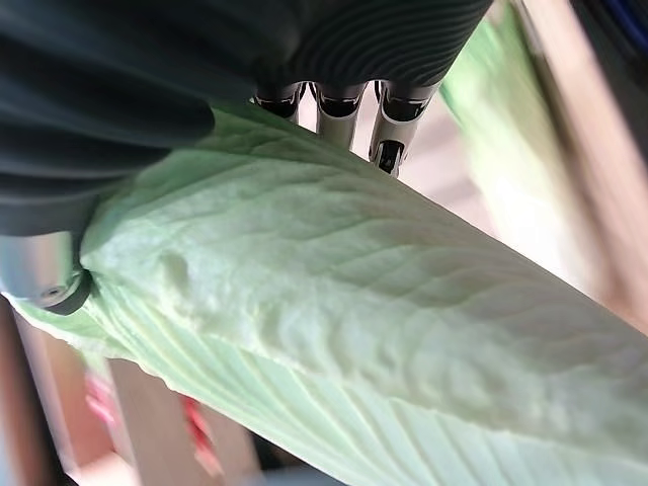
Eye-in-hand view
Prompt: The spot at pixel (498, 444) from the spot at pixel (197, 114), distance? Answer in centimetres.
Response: 9.7 centimetres

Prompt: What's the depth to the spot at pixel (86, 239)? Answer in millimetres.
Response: 87 millimetres

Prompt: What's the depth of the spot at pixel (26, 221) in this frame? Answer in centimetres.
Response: 6.9 centimetres

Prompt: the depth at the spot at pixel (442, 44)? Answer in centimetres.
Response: 7.2 centimetres

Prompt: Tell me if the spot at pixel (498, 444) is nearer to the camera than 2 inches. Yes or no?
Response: no

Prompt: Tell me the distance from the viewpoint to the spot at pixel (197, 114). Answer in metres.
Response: 0.062 metres

